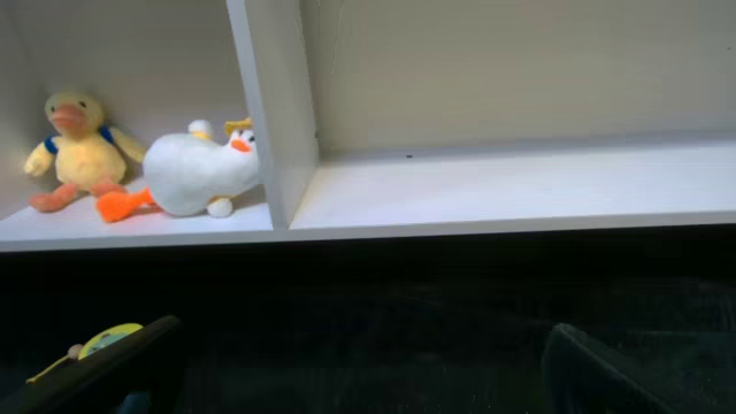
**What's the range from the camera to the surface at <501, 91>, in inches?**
The depth is 17.1 inches.

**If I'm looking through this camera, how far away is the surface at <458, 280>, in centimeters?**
It's 37.8 centimeters away.

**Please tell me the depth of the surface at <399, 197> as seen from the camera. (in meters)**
The surface at <399, 197> sits about 0.355 meters away.

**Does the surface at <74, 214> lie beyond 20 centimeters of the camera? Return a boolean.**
True

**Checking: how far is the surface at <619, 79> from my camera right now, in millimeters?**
Close to 423 millimeters.

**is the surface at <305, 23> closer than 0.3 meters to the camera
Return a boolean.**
False

